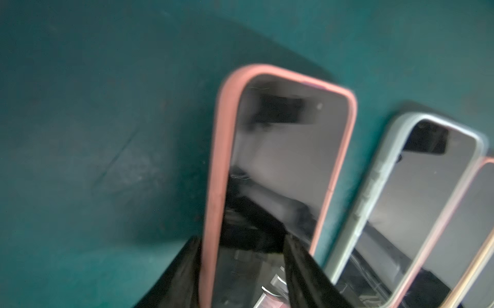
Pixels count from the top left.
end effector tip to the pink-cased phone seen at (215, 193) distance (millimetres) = 40
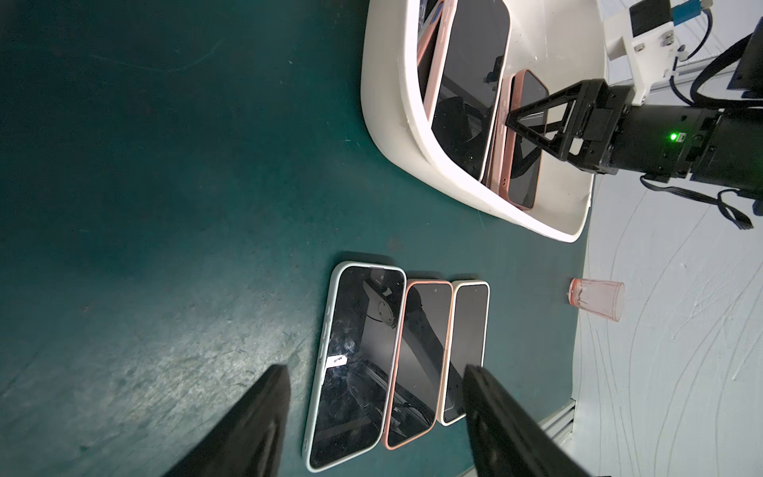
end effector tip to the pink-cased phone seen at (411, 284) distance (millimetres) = 157
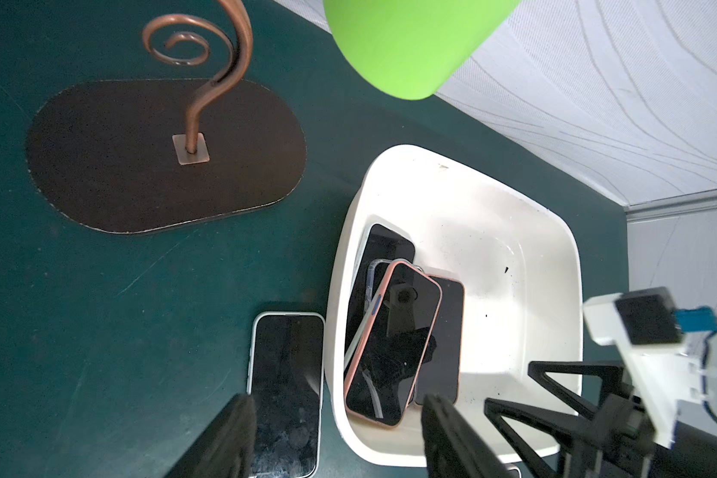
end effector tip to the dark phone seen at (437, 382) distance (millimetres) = 297
